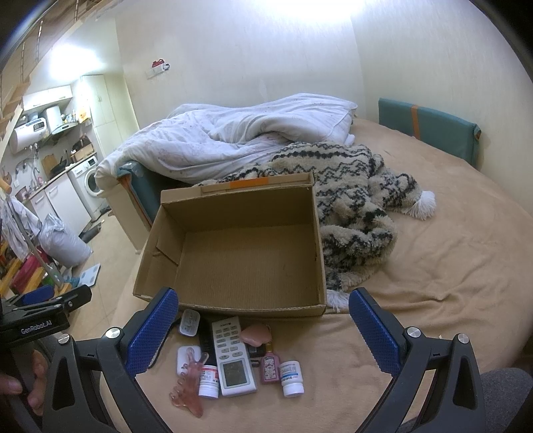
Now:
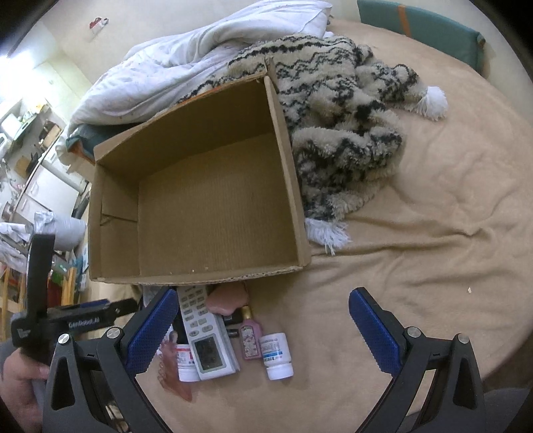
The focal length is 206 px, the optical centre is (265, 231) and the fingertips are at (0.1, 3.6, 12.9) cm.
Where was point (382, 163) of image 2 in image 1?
[377, 253]
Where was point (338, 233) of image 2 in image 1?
[342, 299]
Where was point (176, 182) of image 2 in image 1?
[221, 244]
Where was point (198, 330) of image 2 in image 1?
[229, 355]
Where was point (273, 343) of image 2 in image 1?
[292, 366]
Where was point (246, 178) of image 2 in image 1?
[281, 253]
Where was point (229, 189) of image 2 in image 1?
[266, 258]
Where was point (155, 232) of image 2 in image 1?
[195, 278]
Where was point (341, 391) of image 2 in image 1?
[340, 407]
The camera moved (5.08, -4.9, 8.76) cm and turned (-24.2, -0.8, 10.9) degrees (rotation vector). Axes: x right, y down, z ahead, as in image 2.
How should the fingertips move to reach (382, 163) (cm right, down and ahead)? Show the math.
In image 1: (377, 253)
Lens distortion: too large to triangulate
Depth by eye ≈ 18.4 cm
Right of the camera ≈ 12.5 cm
Down from the camera ≈ -7.2 cm
Offset = (right, down, depth) - fingertips = (12.5, -7.2, 18.4) - (0.1, 3.6, 12.9) = (12.4, -10.8, 5.5) cm
Between the fingers? no
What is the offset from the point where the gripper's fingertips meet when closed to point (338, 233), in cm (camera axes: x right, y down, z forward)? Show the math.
In image 1: (342, 299)
Lens distortion: too large to triangulate
Depth by eye ≈ 21.6 cm
Right of the camera ≈ 8.0 cm
Down from the camera ≈ 0.2 cm
Offset = (right, down, depth) - fingertips = (8.0, 0.2, 21.6) - (0.1, 3.6, 12.9) = (7.9, -3.4, 8.7) cm
Between the fingers? no
